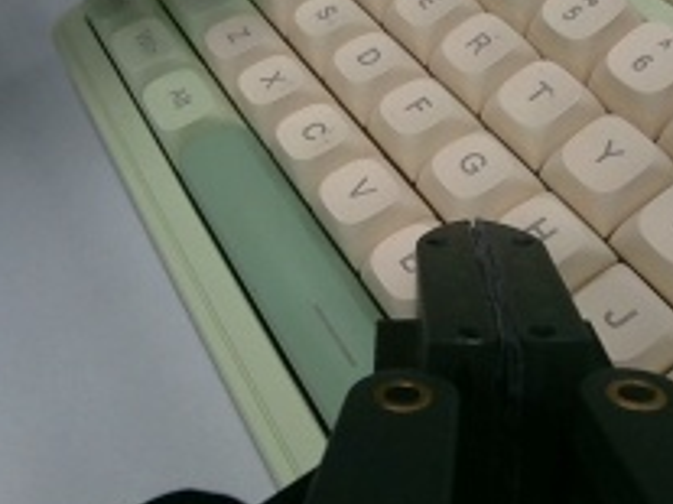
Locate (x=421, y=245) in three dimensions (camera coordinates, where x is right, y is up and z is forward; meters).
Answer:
(0.012, 0.001, 0.095)

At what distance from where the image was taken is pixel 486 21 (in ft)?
0.466

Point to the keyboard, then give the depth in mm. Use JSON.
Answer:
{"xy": [632, 89], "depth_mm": 121}

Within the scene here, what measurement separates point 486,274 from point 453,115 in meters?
0.056

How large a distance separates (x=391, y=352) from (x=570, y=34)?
0.083 metres

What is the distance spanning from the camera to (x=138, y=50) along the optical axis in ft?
0.570

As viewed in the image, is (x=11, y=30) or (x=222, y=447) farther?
(x=11, y=30)

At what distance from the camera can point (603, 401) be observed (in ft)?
0.209

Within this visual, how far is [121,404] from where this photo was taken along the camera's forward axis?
15.6 cm

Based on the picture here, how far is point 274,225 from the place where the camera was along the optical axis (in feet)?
0.440

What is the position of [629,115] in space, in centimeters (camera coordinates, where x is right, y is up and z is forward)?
(5.3, 2.5, 12.3)

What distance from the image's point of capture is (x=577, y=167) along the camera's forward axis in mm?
119

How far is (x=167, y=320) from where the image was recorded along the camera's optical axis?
0.164 metres

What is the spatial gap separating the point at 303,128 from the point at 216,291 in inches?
1.44

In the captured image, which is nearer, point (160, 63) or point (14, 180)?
point (160, 63)

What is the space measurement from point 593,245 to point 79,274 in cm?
12.3

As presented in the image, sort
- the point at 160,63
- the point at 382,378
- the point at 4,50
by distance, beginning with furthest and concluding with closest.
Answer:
the point at 4,50 > the point at 160,63 > the point at 382,378

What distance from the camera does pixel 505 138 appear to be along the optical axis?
0.433 ft
